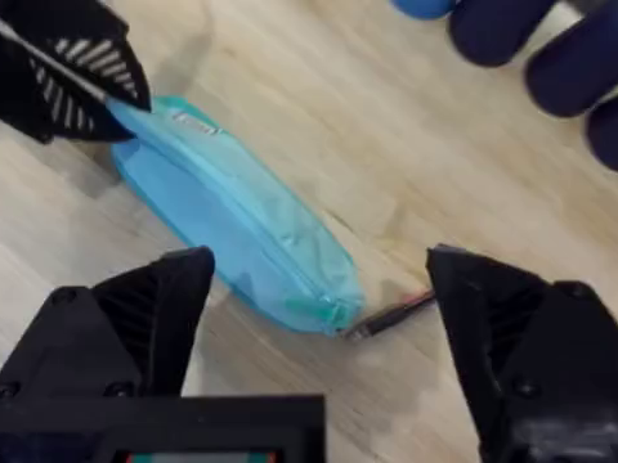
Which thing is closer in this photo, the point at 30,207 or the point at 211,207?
the point at 211,207

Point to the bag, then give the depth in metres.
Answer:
(241, 232), 0.316 metres

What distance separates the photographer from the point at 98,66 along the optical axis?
0.283 m

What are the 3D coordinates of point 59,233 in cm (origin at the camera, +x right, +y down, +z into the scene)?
(-19.5, 0.1, 37.2)

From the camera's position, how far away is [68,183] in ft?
1.244

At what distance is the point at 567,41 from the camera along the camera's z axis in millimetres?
389

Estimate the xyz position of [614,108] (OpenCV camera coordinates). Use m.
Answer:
(0.270, -0.109, 0.409)

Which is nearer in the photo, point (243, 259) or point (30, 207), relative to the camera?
point (243, 259)

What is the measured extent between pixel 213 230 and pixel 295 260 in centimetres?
6.9

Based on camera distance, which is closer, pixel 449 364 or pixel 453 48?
pixel 449 364

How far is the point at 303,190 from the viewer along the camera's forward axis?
0.399m

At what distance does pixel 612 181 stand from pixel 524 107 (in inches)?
4.21

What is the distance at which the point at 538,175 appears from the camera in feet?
1.393

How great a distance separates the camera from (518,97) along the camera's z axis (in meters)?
0.435

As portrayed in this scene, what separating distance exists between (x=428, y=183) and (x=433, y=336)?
0.432ft

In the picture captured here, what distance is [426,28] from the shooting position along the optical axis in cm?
43.5

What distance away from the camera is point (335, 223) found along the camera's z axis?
0.398 m

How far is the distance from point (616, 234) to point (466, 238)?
0.470ft
